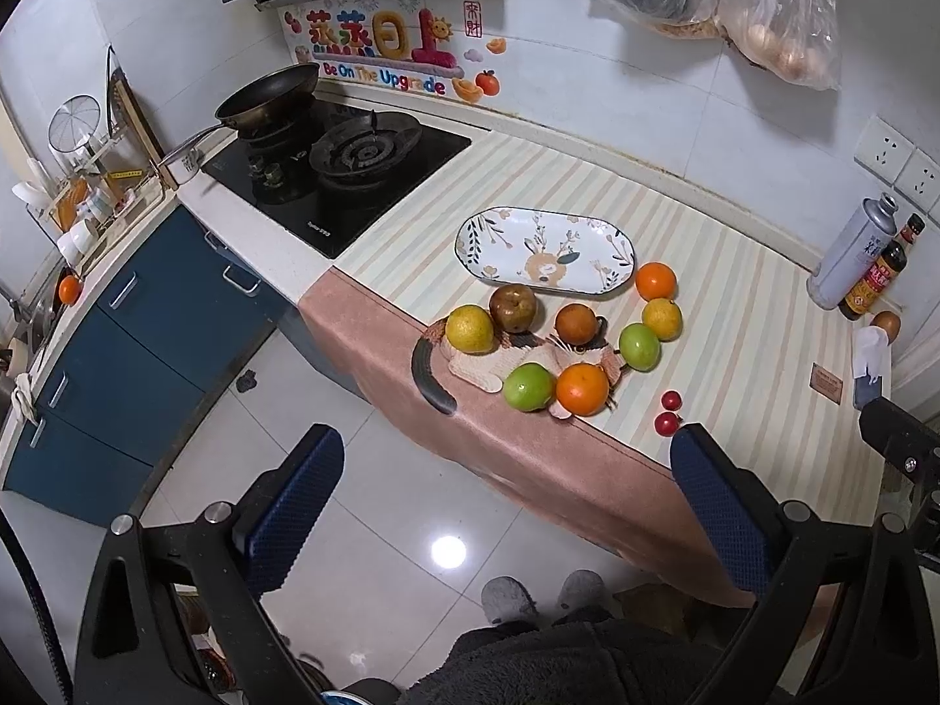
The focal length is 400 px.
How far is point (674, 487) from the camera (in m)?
0.428
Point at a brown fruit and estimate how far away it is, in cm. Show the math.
Pixel: (512, 303)
Edge pixels: (513, 284), (513, 333)
Size in pixels = 333 − 284 = 49 px
Real size ≈ 6.5 cm
Distance from the camera = focal length × real size / size in pixels = 400 × 6.5 / 49 = 53.1 cm
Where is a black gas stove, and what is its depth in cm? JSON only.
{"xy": [327, 171], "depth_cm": 71.6}
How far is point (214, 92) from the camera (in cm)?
85.4
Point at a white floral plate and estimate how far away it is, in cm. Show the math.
Pixel: (566, 253)
Edge pixels: (456, 238), (634, 262)
Size in pixels = √((634 − 456)² + (262 − 238)²) = 180 px
Real size ≈ 28.1 cm
Distance from the camera = focal length × real size / size in pixels = 400 × 28.1 / 180 = 62.4 cm
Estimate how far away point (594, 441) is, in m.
0.468
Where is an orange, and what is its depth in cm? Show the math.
Pixel: (581, 389)
Edge pixels: (555, 389), (609, 389)
Size in pixels = 609 − 555 = 54 px
Real size ≈ 6.5 cm
Distance from the camera = focal length × real size / size in pixels = 400 × 6.5 / 54 = 48.1 cm
